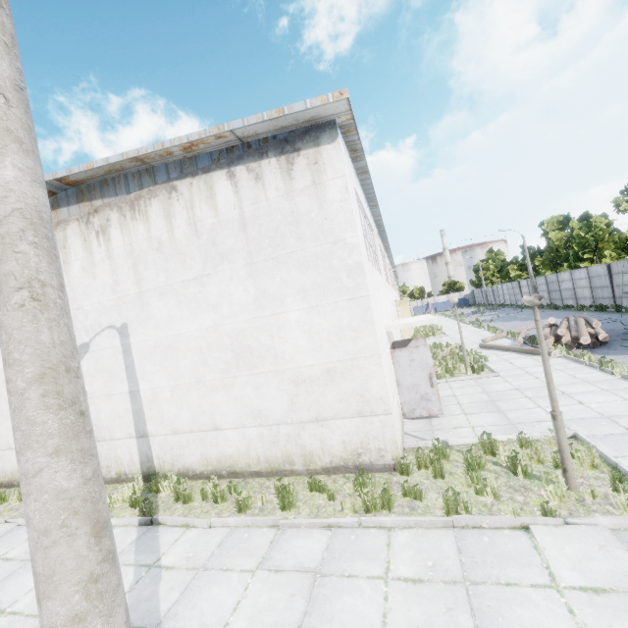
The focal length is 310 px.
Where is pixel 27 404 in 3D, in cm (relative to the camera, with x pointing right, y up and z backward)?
(-189, -60, -208)

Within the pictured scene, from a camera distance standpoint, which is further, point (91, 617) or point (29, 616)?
point (29, 616)

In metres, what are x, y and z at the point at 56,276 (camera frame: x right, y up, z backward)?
(-1.90, 0.28, -2.31)

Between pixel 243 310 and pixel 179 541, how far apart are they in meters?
4.85

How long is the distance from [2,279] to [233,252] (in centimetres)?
592

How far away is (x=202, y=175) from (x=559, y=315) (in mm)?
31792

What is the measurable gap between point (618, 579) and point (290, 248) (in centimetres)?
726

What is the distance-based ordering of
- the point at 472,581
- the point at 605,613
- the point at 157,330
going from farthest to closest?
the point at 157,330 > the point at 472,581 > the point at 605,613

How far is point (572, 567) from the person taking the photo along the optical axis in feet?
12.8

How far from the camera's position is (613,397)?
8.64 metres

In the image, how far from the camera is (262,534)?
224 inches

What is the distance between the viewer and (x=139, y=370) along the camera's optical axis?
28.9ft

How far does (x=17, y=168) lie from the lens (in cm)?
221

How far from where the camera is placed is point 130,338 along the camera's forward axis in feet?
29.1

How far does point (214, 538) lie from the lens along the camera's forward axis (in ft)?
19.1

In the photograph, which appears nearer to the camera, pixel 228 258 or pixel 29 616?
pixel 29 616

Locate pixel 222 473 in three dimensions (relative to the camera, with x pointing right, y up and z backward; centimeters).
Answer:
(-239, -415, -818)

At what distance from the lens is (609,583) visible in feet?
11.9

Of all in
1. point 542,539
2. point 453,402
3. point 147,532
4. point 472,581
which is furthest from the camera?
point 453,402

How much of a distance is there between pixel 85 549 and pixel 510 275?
65656 millimetres

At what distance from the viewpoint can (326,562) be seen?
474 centimetres

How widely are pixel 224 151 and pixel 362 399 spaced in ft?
22.7

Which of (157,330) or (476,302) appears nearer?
(157,330)
